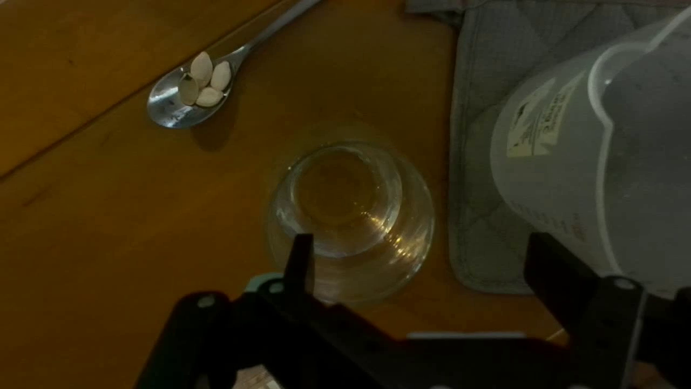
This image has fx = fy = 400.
pixel (x=648, y=195) range from camera ... 26.6 cm
distance camera to pixel (x=554, y=74) ... 21.2 cm
pixel (x=171, y=139) depth (from camera) ... 25.3 cm
